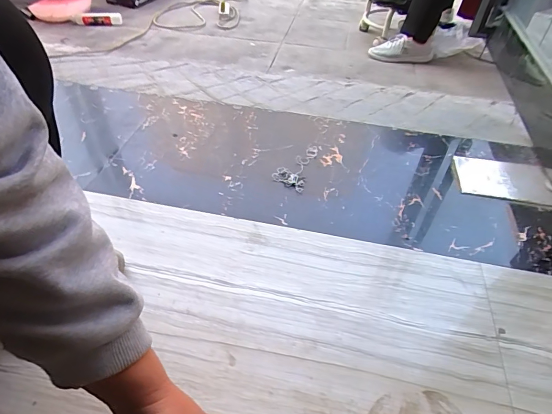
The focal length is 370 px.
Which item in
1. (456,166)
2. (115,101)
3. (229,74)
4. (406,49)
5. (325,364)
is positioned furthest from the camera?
(406,49)

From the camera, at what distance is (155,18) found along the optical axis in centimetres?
173.6

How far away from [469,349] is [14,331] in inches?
21.43

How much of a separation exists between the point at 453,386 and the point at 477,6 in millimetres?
1566

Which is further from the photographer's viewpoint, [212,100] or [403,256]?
[212,100]

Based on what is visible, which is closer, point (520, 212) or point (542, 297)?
point (542, 297)

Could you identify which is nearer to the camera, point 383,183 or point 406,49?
point 383,183

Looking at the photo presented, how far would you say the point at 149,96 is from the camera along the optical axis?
98.1 cm

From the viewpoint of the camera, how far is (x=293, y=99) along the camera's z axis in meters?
1.07

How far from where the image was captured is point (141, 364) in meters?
0.33

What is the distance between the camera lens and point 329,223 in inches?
26.98

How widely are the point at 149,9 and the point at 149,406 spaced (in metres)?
1.93

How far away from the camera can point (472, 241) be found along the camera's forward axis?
66.3 cm

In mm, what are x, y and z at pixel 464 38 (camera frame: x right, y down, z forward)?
(868, -778, 1708)

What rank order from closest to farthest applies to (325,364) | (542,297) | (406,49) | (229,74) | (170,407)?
(170,407) < (325,364) < (542,297) < (229,74) < (406,49)

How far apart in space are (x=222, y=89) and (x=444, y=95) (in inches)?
29.98

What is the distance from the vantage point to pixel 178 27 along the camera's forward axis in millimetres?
1638

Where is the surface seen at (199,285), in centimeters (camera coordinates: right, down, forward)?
(-12.1, 12.4, 58.7)

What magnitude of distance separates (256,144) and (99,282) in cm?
60.0

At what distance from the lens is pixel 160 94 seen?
1.01 meters

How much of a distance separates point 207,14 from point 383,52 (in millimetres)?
870

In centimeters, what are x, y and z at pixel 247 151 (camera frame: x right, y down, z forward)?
(-6.3, -12.3, 82.5)

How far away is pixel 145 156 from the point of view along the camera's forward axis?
2.652ft
